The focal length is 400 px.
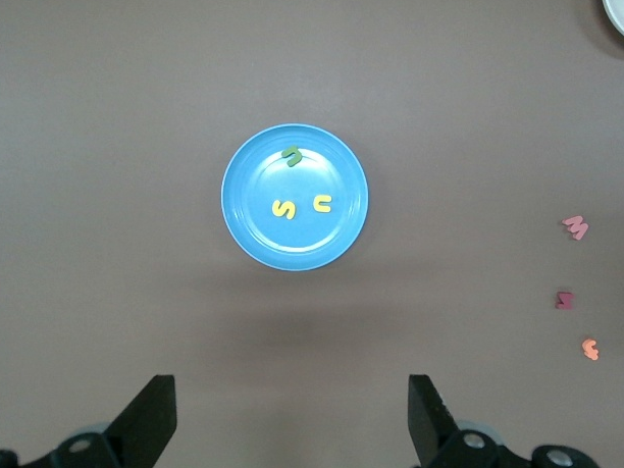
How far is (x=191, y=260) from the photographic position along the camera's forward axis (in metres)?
0.569

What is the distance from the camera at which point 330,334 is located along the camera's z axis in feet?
1.908

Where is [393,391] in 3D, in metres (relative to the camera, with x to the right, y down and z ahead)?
(0.122, 0.237, 0.592)

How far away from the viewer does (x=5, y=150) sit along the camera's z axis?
1.805 feet

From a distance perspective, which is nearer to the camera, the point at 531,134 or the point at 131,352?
the point at 531,134

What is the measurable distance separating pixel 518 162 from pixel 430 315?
0.820 feet

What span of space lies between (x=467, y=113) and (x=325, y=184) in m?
0.218

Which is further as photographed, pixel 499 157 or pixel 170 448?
pixel 170 448

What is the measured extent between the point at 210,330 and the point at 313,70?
39.6cm

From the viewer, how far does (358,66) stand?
53.1 centimetres

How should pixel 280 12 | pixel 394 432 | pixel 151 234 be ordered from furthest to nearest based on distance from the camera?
pixel 394 432 → pixel 151 234 → pixel 280 12

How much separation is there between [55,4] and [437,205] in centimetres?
58.1

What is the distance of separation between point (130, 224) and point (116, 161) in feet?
0.294

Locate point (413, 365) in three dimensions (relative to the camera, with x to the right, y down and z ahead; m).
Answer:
(0.152, 0.197, 0.587)

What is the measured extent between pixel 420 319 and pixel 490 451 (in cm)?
49.7

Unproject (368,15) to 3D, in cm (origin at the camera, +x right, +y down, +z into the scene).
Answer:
(7.6, -29.1, 52.3)

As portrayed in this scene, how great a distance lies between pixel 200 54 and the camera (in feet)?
1.742

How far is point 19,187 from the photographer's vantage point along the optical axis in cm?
55.7

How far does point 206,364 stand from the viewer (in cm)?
58.9

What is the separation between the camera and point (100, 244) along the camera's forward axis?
567 mm

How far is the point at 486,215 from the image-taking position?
0.556 metres

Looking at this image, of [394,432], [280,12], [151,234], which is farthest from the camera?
[394,432]

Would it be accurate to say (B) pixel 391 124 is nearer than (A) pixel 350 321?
Yes
